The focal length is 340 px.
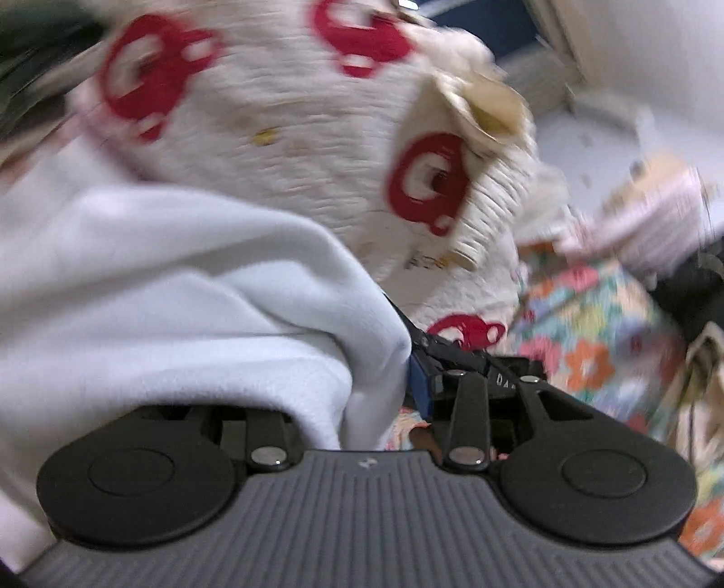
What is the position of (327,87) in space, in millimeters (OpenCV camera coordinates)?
(-61, -326, 504)

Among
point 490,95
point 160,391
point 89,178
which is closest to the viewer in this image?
point 160,391

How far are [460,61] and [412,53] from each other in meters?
0.132

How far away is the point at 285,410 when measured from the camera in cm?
7.7

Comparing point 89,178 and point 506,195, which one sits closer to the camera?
point 89,178

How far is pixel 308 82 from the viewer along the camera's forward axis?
491mm

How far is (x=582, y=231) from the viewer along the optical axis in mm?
949

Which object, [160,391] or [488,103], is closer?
[160,391]

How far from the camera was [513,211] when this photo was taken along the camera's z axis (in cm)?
58.2

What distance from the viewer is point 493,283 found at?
84.2 centimetres

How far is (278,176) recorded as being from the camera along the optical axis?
1.885 ft

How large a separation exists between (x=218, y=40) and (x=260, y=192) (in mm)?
292

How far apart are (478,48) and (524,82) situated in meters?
1.943

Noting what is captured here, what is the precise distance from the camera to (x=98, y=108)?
40.2 centimetres

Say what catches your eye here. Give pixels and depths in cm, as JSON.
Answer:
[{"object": "floral fabric", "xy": [588, 343], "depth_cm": 80.5}]

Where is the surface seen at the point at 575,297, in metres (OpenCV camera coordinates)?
(0.651, 0.054, 0.894)

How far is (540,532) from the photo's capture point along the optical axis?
0.037 metres

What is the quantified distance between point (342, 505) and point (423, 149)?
64.5 cm
